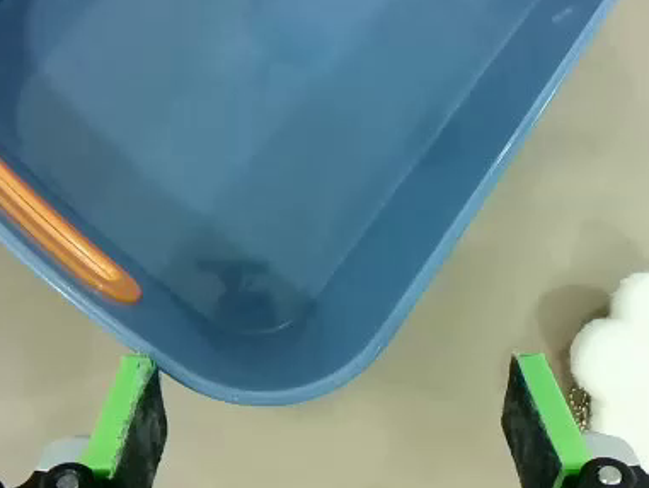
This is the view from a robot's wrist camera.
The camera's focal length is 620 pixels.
Along the viewing direction, how far away is the spot at (x=125, y=144) in centimeters? No need to be exact.
24
Looking at this photo, what's the depth of the spot at (x=392, y=425) in centimeters? No need to be exact.
25
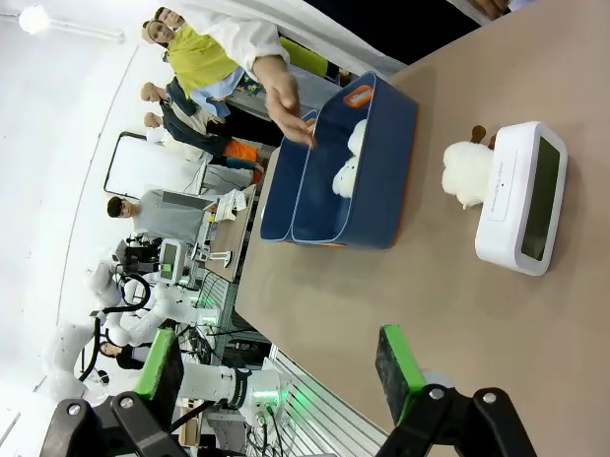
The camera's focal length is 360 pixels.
Along the viewing direction, how far away is the spot at (x=426, y=64) in centimeters? No need to be exact.
56
Looking at this photo, what's the depth of the spot at (x=89, y=158) in centimeters? No need to be exact.
400
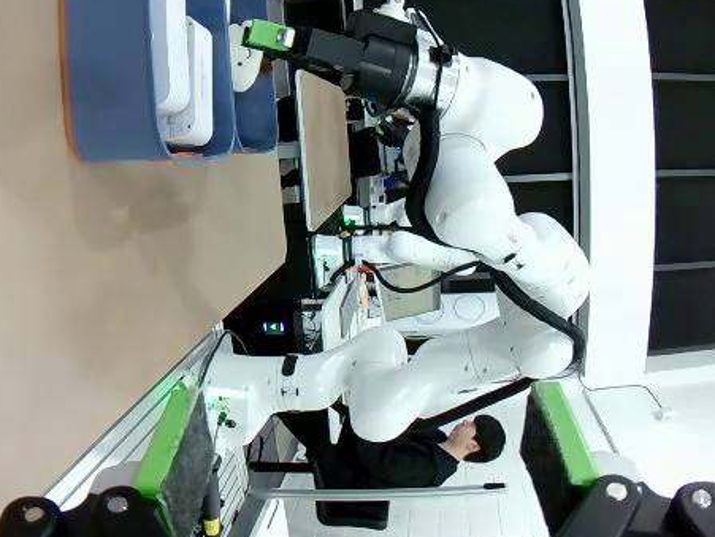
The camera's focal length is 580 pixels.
Along the viewing direction, how far away is the spot at (x=92, y=43) in centimeters? No need to be exact.
42
Looking at this photo, what's the depth of the spot at (x=601, y=106) in centimeters? No need to be exact.
404
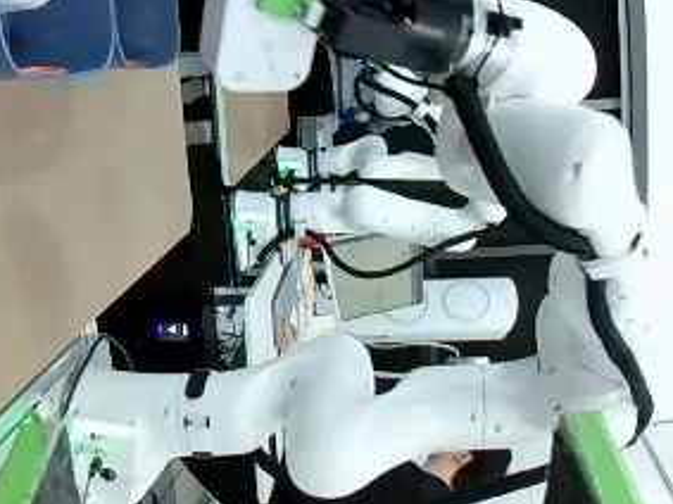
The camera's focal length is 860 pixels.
Along the viewing direction, how far away is the spot at (x=538, y=167) in centimeters? No need to be exact.
68
Looking at this photo, what's the depth of the spot at (x=260, y=443) in centimeters? No need to be exact.
107
